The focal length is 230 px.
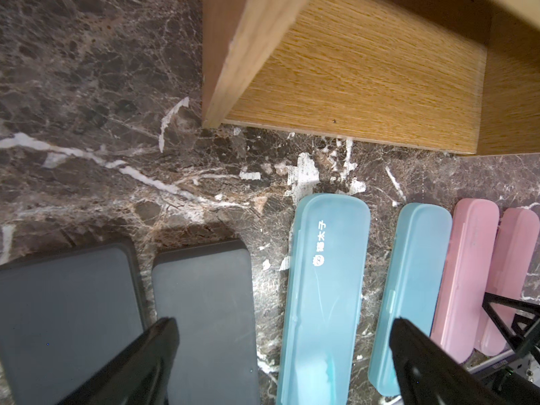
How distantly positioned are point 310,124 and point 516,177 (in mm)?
386

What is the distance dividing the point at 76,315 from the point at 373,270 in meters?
0.26

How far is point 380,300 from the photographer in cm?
26.4

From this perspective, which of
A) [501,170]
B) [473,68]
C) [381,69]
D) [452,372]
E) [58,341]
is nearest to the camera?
[452,372]

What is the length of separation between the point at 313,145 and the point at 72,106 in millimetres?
175

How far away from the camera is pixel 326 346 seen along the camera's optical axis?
216 mm

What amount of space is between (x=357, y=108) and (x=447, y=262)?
0.24 m

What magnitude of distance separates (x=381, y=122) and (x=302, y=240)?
4.98 inches

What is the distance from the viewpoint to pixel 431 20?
0.701ft

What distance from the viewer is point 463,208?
27.4 cm

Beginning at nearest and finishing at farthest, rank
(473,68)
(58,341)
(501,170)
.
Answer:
(58,341) < (473,68) < (501,170)

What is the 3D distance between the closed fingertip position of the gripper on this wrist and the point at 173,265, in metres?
0.09

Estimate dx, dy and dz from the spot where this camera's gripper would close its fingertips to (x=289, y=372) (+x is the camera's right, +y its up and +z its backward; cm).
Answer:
(1.3, -9.8, -11.5)

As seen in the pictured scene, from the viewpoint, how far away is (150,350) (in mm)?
79

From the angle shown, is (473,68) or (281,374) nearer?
(281,374)

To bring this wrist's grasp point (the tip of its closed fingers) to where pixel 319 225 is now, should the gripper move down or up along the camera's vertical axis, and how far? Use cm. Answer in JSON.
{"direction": "up", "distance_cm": 3.1}

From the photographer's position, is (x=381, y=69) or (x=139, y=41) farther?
(x=381, y=69)

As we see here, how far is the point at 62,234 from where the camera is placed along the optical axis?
15.6cm

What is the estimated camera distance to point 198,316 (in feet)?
0.54

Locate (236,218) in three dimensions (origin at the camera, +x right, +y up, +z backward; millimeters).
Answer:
(-28, -13, -193)

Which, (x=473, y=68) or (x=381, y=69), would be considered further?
(x=473, y=68)

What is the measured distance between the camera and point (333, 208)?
19.9 centimetres

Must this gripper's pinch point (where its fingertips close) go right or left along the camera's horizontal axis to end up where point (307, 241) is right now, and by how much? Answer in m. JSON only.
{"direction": "right", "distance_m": 0.028}

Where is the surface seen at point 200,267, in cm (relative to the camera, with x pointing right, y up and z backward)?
(-4.8, -4.2, -16.1)

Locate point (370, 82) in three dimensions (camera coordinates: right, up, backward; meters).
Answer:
(0.090, 0.100, -0.196)

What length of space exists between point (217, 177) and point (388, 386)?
11.61 inches

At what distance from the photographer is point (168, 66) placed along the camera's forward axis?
0.16 m
